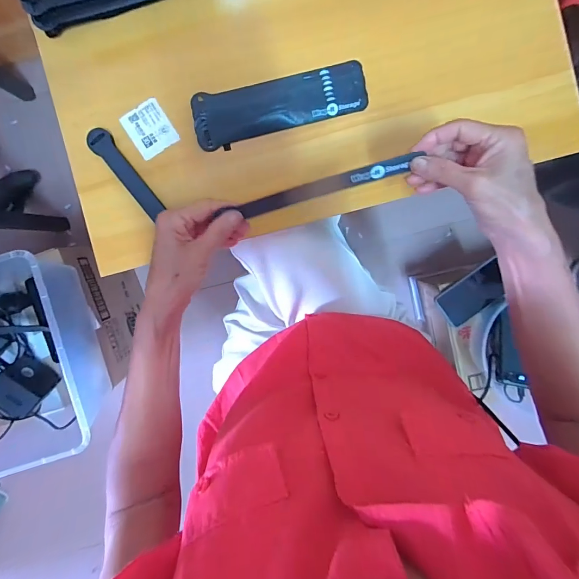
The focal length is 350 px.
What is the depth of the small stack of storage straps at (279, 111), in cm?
40.2
